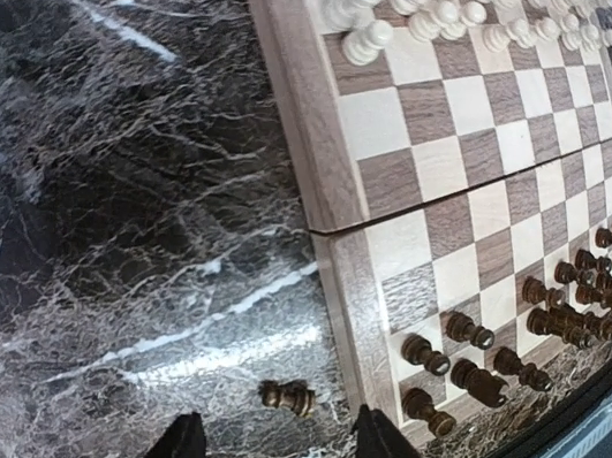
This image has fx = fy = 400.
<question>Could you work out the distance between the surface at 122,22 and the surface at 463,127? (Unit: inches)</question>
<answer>7.1</answer>
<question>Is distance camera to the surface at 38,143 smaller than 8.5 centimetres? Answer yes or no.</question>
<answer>No</answer>
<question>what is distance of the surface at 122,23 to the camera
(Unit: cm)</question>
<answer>15.7</answer>
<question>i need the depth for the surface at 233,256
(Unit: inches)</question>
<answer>7.4</answer>
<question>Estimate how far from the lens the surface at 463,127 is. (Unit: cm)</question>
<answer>19.3</answer>
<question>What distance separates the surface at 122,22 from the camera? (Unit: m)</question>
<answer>0.157</answer>
